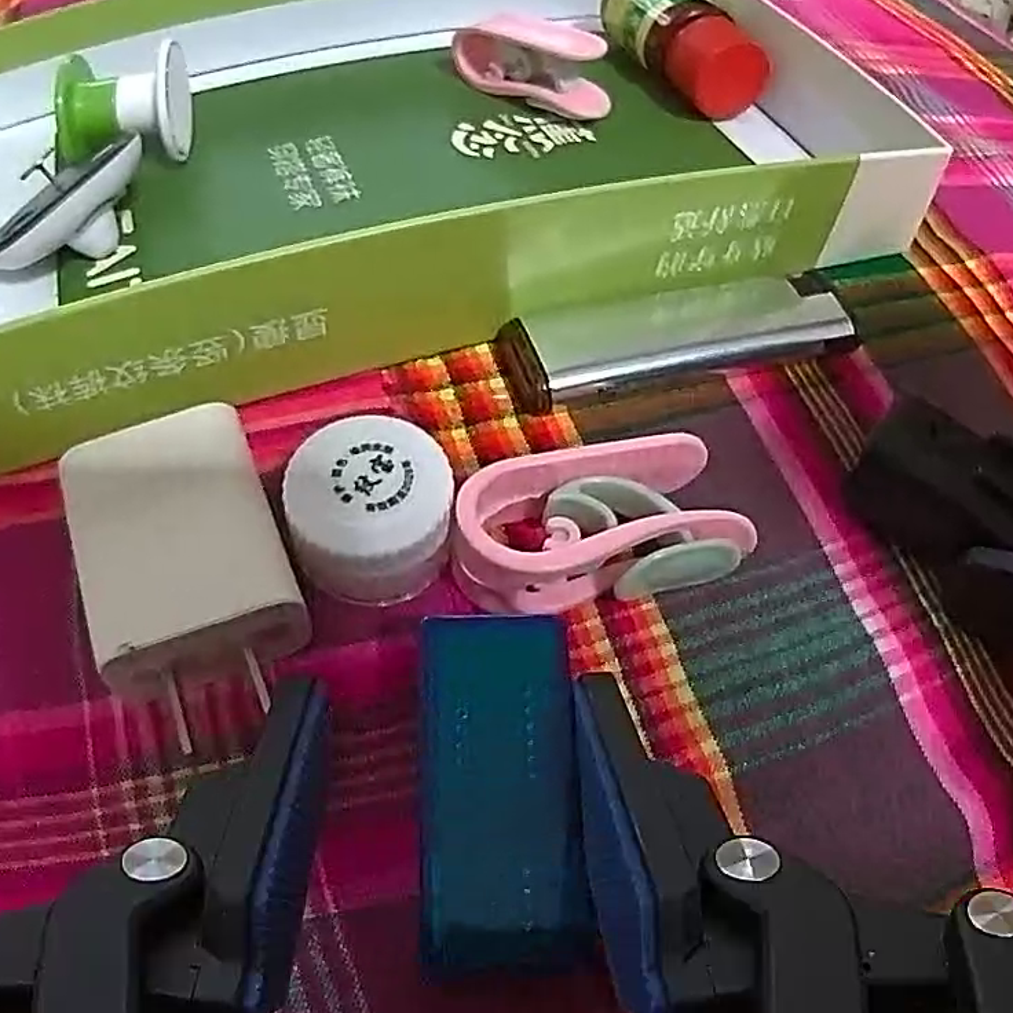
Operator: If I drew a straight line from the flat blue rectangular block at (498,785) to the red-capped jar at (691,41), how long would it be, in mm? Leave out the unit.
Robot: 206
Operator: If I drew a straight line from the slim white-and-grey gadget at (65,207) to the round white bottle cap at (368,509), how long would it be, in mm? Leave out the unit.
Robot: 101
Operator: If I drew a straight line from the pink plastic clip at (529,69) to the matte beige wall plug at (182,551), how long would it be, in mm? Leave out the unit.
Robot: 172
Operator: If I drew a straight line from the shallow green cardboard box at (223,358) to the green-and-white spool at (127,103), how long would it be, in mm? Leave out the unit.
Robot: 93
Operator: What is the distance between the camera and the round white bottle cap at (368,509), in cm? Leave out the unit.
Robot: 12.7
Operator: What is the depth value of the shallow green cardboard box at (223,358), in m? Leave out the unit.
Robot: 0.148
